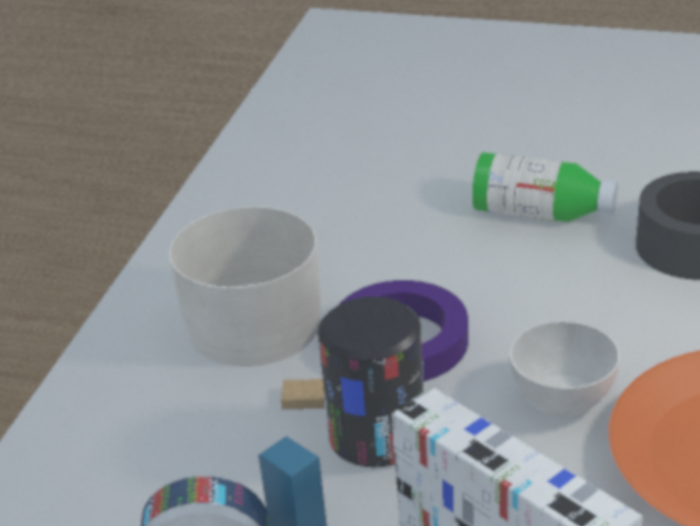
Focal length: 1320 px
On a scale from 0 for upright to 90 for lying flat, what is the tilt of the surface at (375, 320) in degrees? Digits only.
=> 90
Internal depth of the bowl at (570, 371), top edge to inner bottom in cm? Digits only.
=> 4.1
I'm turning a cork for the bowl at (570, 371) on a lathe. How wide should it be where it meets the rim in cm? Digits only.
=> 8.1
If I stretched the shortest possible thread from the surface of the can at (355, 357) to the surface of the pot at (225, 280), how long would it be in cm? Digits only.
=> 8.7
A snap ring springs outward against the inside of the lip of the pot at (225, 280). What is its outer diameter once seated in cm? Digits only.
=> 11.7
